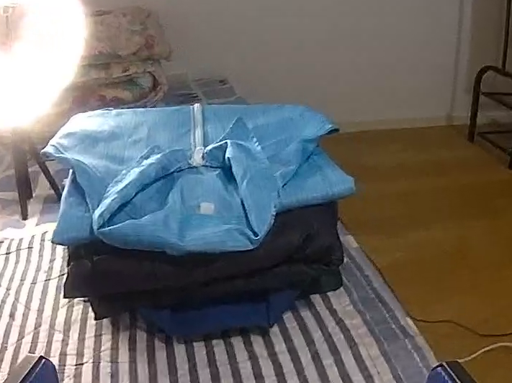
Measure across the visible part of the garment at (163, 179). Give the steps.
Actual span ≈ 31.4 cm
Edges: (67, 186), (340, 169)
Span in the image = √((340 − 67)² + (186 − 169)²) = 274 px
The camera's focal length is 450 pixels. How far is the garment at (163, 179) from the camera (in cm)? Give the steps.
Distance = focal length × actual span ÷ span in the image = 450 × 31.4 ÷ 274 = 51.6 cm
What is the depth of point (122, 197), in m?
0.453
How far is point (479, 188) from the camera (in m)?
1.502
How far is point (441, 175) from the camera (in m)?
1.592
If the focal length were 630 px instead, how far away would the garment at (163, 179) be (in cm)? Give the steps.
Distance = focal length × actual span ÷ span in the image = 630 × 31.4 ÷ 274 = 72.2 cm
